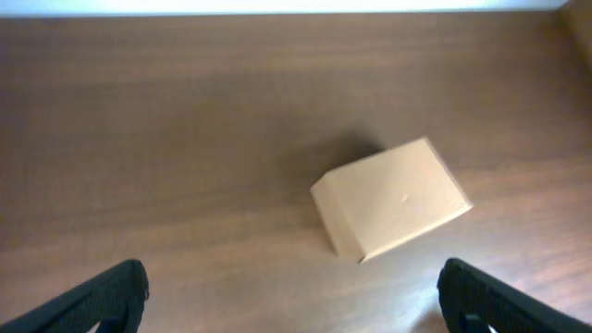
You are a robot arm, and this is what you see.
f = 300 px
What is the distance between the camera and point (370, 200)? Report lengths in cm. -> 45.2
i need the depth for point (457, 200)
Report lengths in cm. -> 46.9
Is point (314, 275) nearer to the point the photo was taken from than point (298, 95)? (Y/N) -> Y
Need the camera-distance difference: point (257, 73) minus point (314, 257). Report lengths in cm. -> 8.1
Point (295, 237) — depth? Report lengths in cm. -> 52.7
